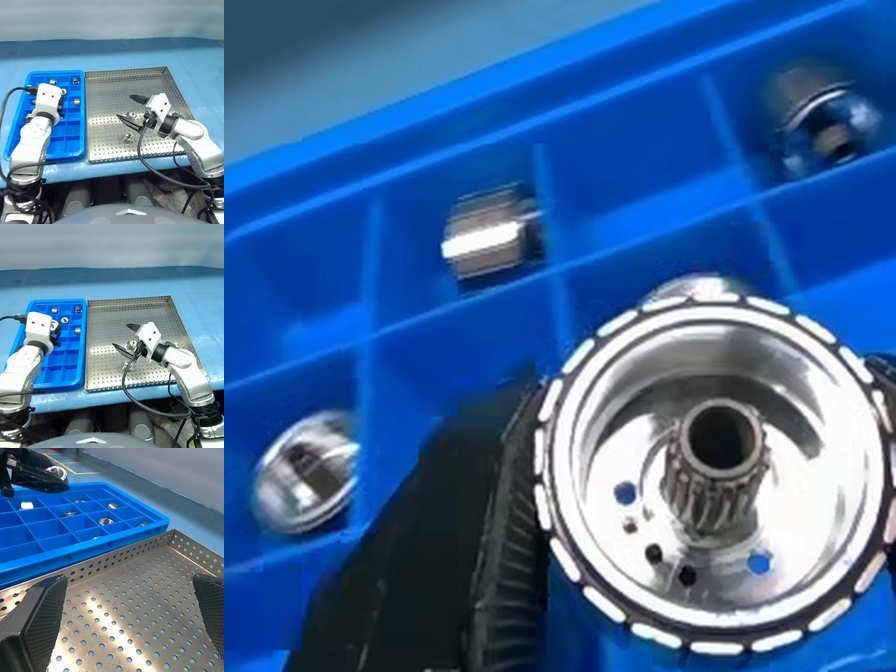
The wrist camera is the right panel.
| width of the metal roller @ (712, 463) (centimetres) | 3.5 |
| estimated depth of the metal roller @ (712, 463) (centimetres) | 9.2 |
